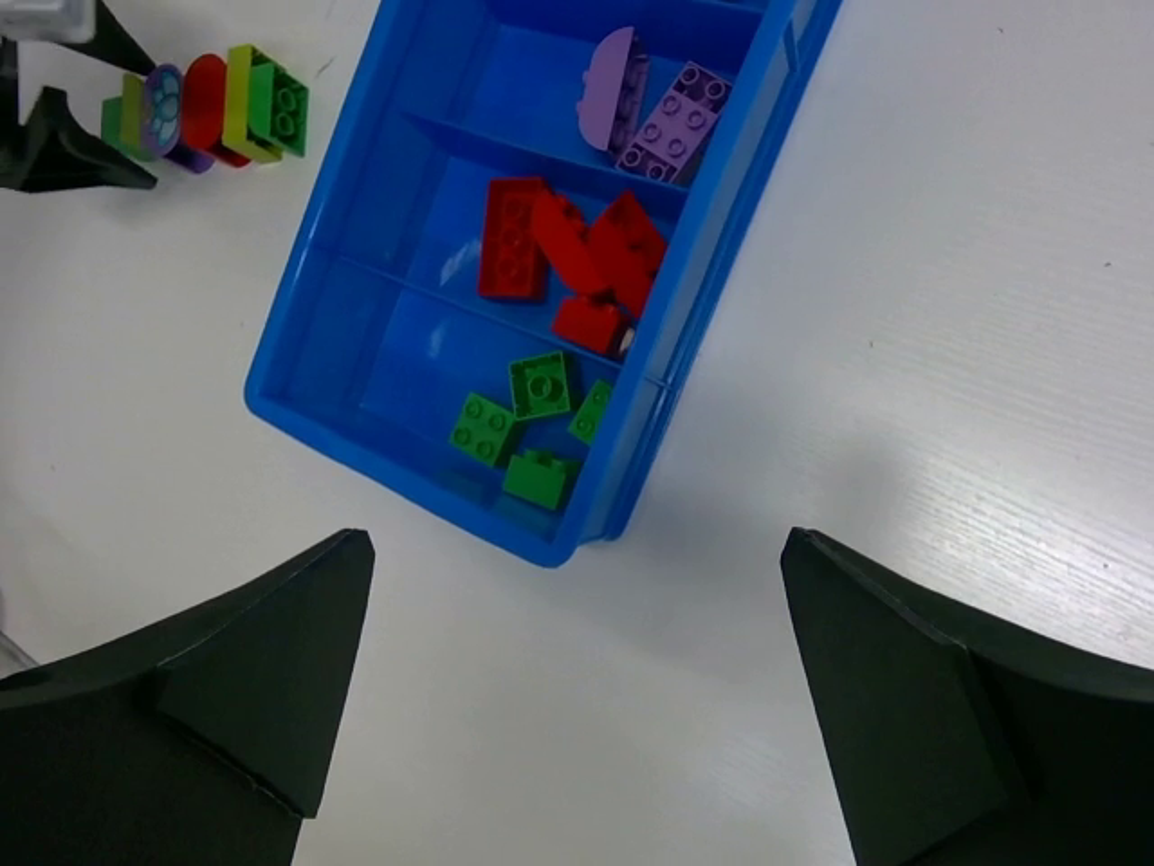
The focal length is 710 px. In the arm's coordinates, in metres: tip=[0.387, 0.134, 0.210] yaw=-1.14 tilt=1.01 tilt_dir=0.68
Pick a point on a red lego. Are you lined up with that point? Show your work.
Red lego: pixel (514, 269)
Going straight down, the gripper lands at: (741, 528)
Gap right in the picture ≈ -0.109 m
Gap up in the picture ≈ 0.137 m
Picture right, in the arm's axes = (cos(yaw), sin(yaw)) = (cos(-1.14), sin(-1.14)) = (0.418, -0.909)
Picture up, in the arm's axes = (-sin(yaw), cos(yaw)) = (0.909, 0.418)
Move = gap right × picture right + gap up × picture up = -0.109 × (0.418, -0.909) + 0.137 × (0.909, 0.418) = (0.079, 0.156) m
New position = tip + move = (0.387, 0.134) + (0.079, 0.156) = (0.466, 0.290) m
Distance to move = √(0.079² + 0.156²) = 0.175 m
Lined up (within 0.02 m)? 0.175 ≥ 0.02, so no
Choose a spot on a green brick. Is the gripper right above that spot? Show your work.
Green brick: pixel (543, 396)
Going straight down, the gripper lands at: (741, 528)
Gap right in the picture ≈ -0.095 m
Gap up in the picture ≈ 0.069 m
Picture right, in the arm's axes = (cos(yaw), sin(yaw)) = (cos(-1.14), sin(-1.14)) = (0.418, -0.909)
Picture up, in the arm's axes = (-sin(yaw), cos(yaw)) = (0.909, 0.418)
Move = gap right × picture right + gap up × picture up = -0.095 × (0.418, -0.909) + 0.069 × (0.909, 0.418) = (0.023, 0.115) m
New position = tip + move = (0.387, 0.134) + (0.023, 0.115) = (0.410, 0.249) m
Distance to move = √(0.023² + 0.115²) = 0.117 m
Lined up (within 0.02 m)? 0.117 ≥ 0.02, so no
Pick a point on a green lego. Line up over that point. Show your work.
Green lego: pixel (487, 424)
Going straight down, the gripper lands at: (741, 528)
Gap right in the picture ≈ -0.128 m
Gap up in the picture ≈ 0.055 m
Picture right, in the arm's axes = (cos(yaw), sin(yaw)) = (cos(-1.14), sin(-1.14)) = (0.418, -0.909)
Picture up, in the arm's axes = (-sin(yaw), cos(yaw)) = (0.909, 0.418)
Move = gap right × picture right + gap up × picture up = -0.128 × (0.418, -0.909) + 0.055 × (0.909, 0.418) = (-0.004, 0.139) m
New position = tip + move = (0.387, 0.134) + (-0.004, 0.139) = (0.383, 0.273) m
Distance to move = √((-0.004)² + 0.139²) = 0.139 m
Lined up to begin with (within 0.02 m)? 0.139 ≥ 0.02, so no
